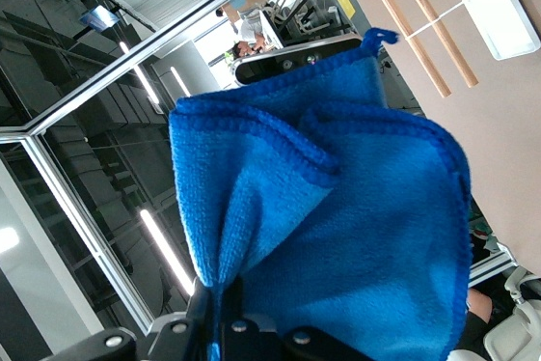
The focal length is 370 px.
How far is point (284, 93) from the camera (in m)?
0.14
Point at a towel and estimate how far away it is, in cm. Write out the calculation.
Position in the image: (356, 246)
Endpoints: (200, 278), (470, 180)
Size in the image = √((470 − 200)² + (278 − 180)²) = 287 px
Real size ≈ 11.0 cm
Distance from the camera = focal length × real size ÷ size in the image = 370 × 11.0 ÷ 287 = 14.2 cm
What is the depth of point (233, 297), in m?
0.14
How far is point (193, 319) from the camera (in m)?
0.12
